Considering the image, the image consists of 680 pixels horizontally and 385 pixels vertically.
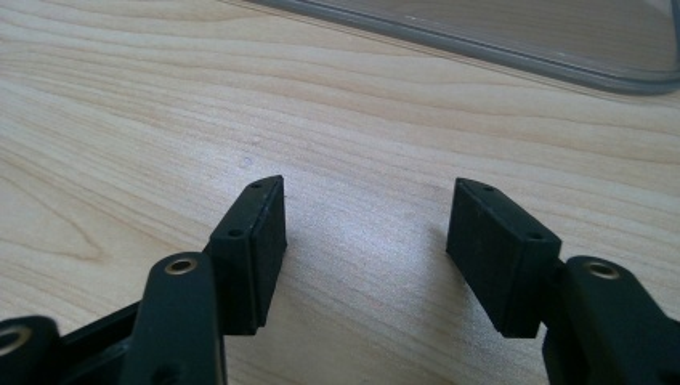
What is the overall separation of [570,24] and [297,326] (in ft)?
0.624

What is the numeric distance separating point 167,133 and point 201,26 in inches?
2.50

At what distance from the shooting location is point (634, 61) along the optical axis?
161mm

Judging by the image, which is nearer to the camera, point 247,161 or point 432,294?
point 432,294

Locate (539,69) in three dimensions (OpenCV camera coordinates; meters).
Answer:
(0.090, -0.055, 0.156)

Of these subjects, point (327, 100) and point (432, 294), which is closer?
point (432, 294)

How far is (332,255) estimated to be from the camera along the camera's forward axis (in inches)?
4.43

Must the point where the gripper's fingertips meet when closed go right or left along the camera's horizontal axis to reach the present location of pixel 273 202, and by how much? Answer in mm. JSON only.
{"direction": "left", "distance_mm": 25}

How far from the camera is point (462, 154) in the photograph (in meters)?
0.133

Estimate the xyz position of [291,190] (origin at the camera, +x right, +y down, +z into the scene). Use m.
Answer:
(-0.017, -0.001, 0.124)

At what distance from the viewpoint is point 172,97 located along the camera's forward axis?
0.471ft

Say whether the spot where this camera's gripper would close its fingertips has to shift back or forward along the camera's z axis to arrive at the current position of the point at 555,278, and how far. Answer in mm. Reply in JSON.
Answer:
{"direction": "back", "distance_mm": 45}

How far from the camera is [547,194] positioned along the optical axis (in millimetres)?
125

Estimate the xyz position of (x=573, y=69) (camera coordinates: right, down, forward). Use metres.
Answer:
(0.106, -0.055, 0.156)

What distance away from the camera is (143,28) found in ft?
0.535

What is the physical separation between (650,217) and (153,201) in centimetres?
17.4

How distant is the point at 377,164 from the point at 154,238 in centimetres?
8.1

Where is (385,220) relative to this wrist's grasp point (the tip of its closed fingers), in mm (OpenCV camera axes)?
(7, 3, 7)

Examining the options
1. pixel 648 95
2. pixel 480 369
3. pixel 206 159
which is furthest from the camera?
pixel 648 95

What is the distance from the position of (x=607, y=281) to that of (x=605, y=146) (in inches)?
3.99

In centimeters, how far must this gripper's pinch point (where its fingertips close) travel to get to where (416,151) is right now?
3.7

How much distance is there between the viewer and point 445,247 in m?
0.115

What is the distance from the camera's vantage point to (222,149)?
0.131m

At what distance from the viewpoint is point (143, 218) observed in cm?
11.7

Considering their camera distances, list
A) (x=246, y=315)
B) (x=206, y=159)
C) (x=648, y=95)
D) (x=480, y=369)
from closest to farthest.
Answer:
(x=246, y=315), (x=480, y=369), (x=206, y=159), (x=648, y=95)

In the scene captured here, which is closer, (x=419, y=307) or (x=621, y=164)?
(x=419, y=307)

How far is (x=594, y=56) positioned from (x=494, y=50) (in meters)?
0.047
